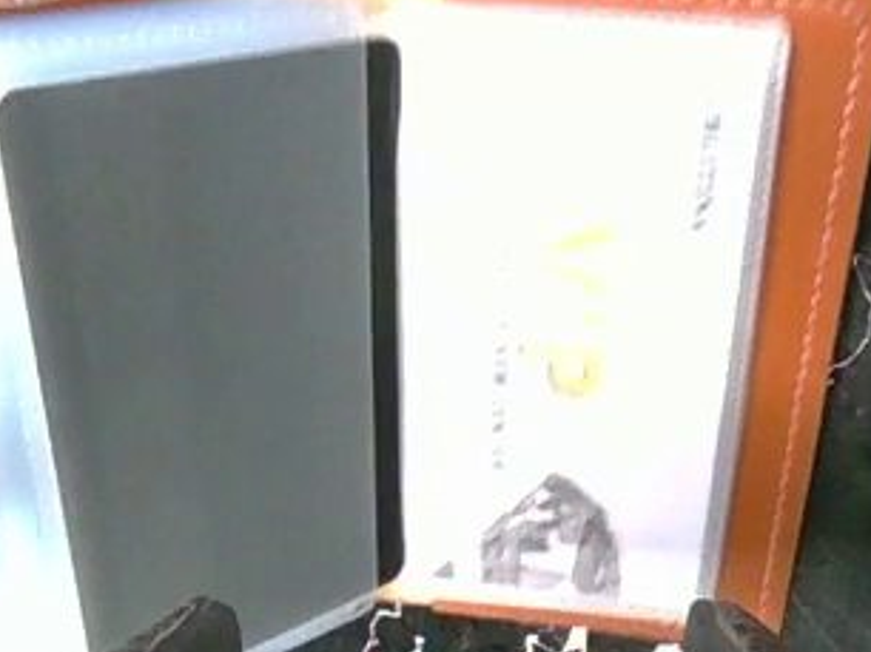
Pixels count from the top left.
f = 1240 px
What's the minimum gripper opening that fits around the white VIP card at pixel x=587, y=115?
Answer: 48 mm
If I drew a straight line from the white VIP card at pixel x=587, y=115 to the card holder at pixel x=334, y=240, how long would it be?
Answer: 37 mm
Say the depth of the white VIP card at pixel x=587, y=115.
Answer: 158 mm
